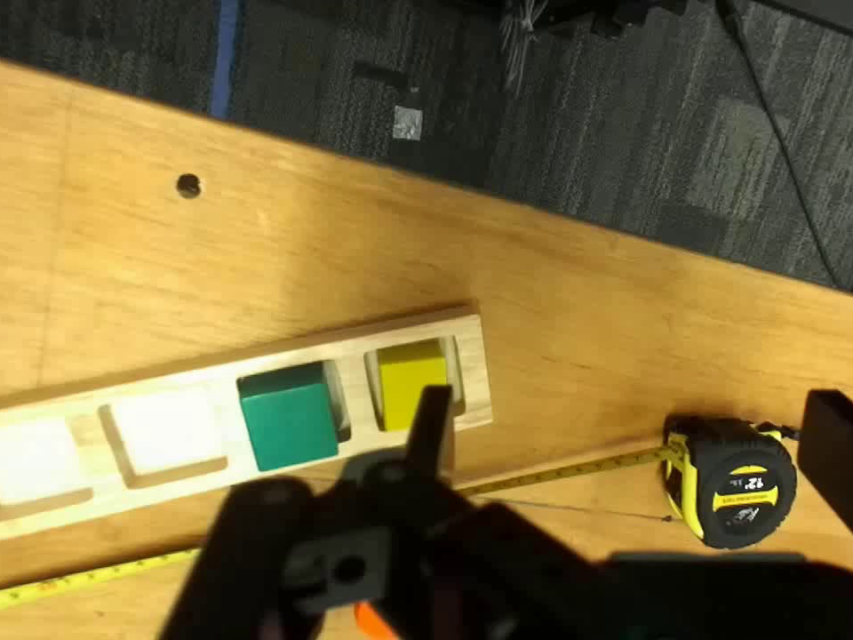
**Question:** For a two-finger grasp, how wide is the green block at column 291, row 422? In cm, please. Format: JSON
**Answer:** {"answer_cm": 3.4}

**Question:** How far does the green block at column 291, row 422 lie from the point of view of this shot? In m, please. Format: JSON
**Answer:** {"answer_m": 0.256}

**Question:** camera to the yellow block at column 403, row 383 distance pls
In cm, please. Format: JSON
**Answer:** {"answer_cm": 26.9}

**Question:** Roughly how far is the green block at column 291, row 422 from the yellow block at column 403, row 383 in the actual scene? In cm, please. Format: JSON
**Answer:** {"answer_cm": 4.6}

